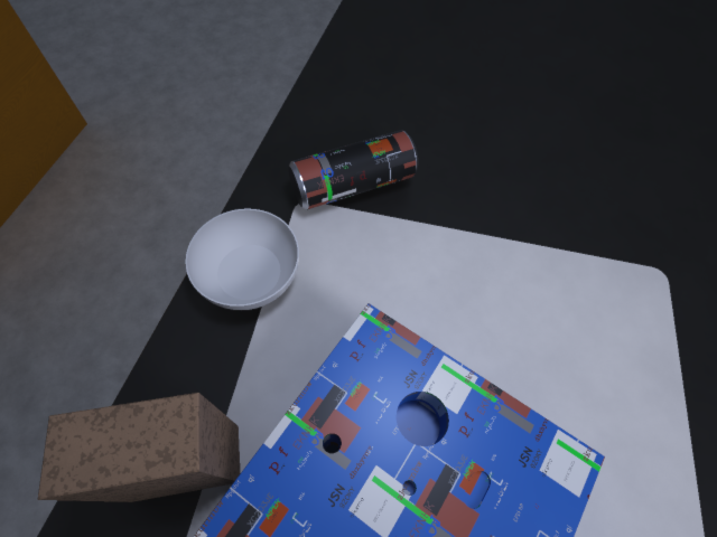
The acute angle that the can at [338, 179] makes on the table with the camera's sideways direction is 23°.
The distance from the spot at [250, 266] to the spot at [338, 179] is 5 inches.
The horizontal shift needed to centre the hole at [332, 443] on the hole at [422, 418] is 3 inches.
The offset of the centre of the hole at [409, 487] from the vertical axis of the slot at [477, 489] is 2 inches.
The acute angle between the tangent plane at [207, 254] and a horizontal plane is 50°.
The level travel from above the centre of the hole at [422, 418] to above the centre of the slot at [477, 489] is 2 inches.
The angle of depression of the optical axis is 62°.
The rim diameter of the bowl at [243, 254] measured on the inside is 4 inches.
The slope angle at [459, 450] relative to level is 0°.
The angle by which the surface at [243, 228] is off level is 53°.
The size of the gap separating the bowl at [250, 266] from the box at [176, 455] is 4 inches.
